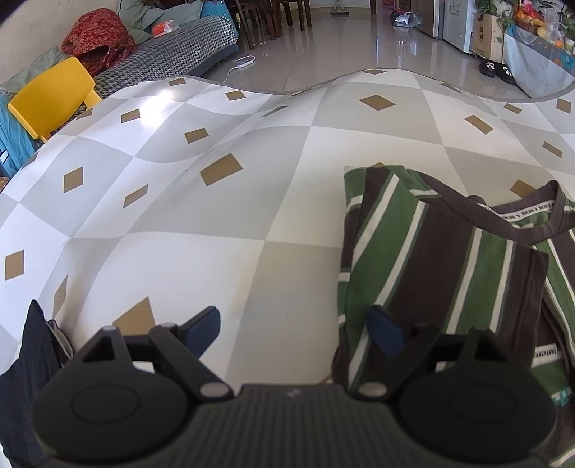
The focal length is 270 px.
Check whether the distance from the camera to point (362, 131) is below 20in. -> Yep
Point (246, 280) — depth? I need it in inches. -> 7.4in
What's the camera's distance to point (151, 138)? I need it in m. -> 0.439m
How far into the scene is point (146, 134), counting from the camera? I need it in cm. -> 43.8cm
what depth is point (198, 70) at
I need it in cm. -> 115.6cm
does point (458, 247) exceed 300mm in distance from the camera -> Nope
